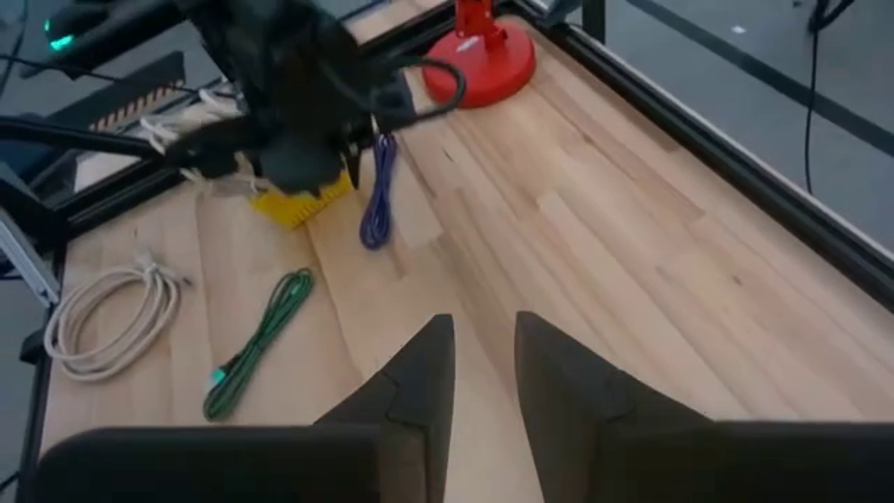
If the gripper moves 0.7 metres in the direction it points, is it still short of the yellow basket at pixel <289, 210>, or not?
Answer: no
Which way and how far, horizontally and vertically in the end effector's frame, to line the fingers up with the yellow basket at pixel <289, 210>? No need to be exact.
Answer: Go 0.18 metres left and 0.08 metres down.
